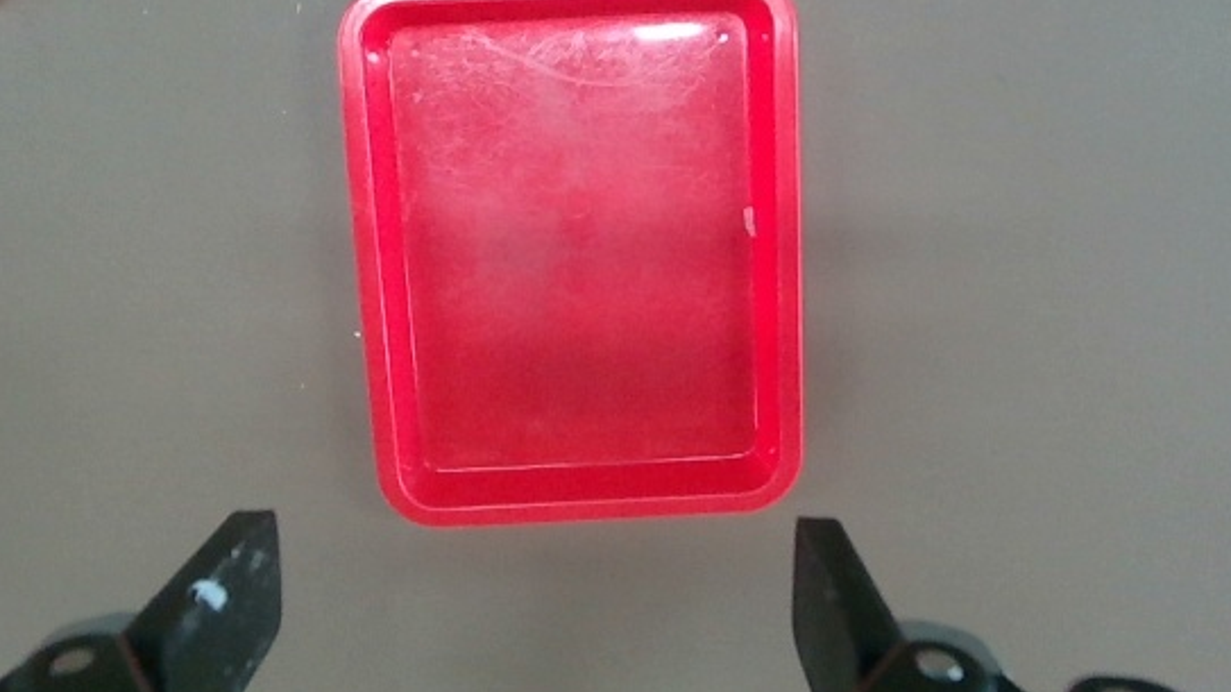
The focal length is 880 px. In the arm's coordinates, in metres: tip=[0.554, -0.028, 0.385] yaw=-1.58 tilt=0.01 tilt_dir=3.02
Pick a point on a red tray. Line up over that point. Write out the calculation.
Red tray: pixel (572, 241)
Going straight down, the gripper lands at: (581, 234)
Offset right in the picture ≈ -0.006 m
Offset up in the picture ≈ -0.004 m
Picture right, in the arm's axes = (cos(yaw), sin(yaw)) = (cos(-1.58), sin(-1.58)) = (-0.009, -1.000)
Picture up, in the arm's axes = (-sin(yaw), cos(yaw)) = (1.000, -0.009)
Move = offset right × picture right + offset up × picture up = -0.006 × (-0.009, -1.000) + (-0.004) × (1.000, -0.009) = (-0.004, 0.006) m
New position = tip + move = (0.554, -0.028) + (-0.004, 0.006) = (0.550, -0.022) m
Length of the move = √((-0.004)² + 0.006²) = 0.007 m
Lined up to begin with (within 0.02 m)? 0.007 < 0.02, so yes
